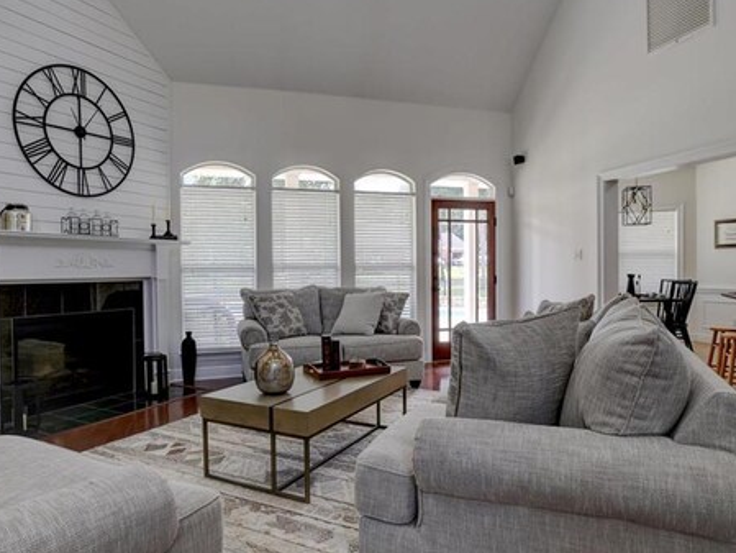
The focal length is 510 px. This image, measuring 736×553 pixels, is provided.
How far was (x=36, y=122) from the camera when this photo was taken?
13.4 ft

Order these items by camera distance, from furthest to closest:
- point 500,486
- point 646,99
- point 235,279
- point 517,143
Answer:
point 517,143
point 235,279
point 646,99
point 500,486

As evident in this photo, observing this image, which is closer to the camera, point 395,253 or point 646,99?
point 646,99

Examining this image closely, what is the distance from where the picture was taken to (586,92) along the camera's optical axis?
5.54m

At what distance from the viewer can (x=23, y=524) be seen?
105 cm

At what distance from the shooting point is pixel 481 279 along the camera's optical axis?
6749 mm

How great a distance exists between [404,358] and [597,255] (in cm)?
229

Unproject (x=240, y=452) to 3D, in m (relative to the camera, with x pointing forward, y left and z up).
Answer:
(3.19, 0.81, -1.11)

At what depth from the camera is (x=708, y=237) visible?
8060mm

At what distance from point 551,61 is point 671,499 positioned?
5.68 metres

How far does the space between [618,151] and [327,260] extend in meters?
3.27

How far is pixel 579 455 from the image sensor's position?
1.53 m

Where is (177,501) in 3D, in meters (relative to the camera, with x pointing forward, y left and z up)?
(1.46, 0.55, -0.65)

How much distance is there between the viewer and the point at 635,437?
1.61 m

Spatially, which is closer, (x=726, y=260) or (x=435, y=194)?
(x=435, y=194)

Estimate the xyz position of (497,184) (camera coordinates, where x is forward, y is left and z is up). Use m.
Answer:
(6.72, -1.67, 1.20)

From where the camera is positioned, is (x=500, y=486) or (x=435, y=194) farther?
(x=435, y=194)

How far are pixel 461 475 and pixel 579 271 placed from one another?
15.0ft

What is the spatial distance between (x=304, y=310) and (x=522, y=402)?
376cm

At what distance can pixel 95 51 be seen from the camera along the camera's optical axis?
460 cm

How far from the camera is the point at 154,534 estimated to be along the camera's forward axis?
1.26m

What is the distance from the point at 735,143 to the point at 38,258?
5.51 meters

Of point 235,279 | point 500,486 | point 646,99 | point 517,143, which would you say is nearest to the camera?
point 500,486
